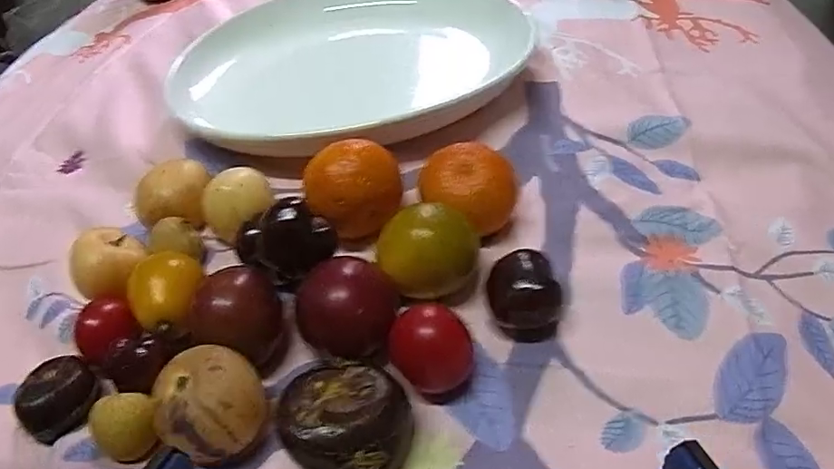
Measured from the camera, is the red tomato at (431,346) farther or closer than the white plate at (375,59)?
closer
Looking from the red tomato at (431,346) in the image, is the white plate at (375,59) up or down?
up
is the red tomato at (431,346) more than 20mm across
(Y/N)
Y
